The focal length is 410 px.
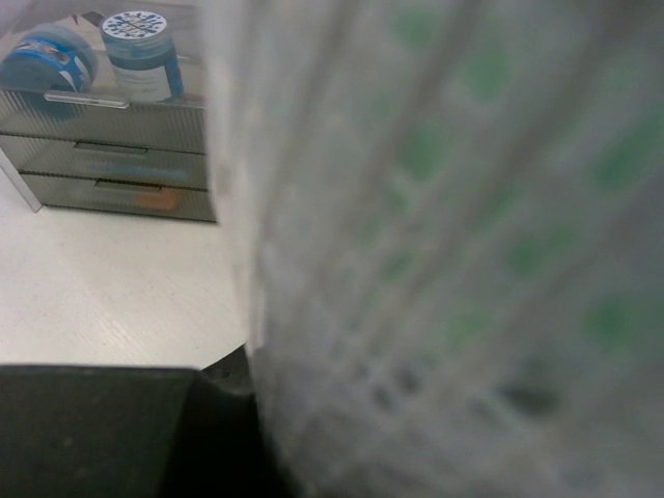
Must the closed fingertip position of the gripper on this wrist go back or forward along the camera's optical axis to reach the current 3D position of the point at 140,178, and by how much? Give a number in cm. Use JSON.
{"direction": "forward", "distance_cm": 27.4}

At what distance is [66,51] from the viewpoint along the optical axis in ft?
1.234

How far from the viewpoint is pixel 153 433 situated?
3.8 cm

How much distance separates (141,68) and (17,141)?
0.142m

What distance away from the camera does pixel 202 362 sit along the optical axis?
1.236 feet

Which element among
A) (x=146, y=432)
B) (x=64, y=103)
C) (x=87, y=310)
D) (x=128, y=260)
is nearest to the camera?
(x=146, y=432)

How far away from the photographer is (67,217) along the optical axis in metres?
0.468

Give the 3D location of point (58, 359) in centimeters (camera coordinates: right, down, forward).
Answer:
(-25.0, 9.5, 36.6)

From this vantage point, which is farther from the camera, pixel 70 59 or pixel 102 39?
pixel 102 39

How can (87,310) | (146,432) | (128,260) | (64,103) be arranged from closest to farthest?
(146,432), (64,103), (87,310), (128,260)

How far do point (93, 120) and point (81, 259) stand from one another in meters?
0.153

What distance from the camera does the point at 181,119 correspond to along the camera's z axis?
364 millimetres

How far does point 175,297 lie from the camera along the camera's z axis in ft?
1.365

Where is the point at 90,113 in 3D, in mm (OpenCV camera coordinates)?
(-219, -128, 364)

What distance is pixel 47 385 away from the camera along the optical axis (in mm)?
33

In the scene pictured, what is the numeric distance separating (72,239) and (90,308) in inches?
3.97

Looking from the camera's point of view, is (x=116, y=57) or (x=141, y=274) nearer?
(x=116, y=57)

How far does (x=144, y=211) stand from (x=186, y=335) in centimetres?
16.5

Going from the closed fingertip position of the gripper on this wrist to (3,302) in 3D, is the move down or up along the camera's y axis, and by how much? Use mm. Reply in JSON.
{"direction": "down", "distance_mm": 30}

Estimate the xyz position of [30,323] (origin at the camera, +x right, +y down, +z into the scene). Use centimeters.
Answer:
(-29.0, 6.5, 38.6)

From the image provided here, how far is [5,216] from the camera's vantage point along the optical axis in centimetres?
46.2

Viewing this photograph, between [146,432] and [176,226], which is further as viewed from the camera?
[176,226]

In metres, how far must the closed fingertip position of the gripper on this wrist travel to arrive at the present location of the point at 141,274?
0.342

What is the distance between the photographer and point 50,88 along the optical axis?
14.17 inches

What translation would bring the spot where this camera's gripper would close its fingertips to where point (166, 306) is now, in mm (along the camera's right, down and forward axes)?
(-161, 35, 259)

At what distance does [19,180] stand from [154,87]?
0.183 m

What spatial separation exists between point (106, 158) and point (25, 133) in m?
0.073
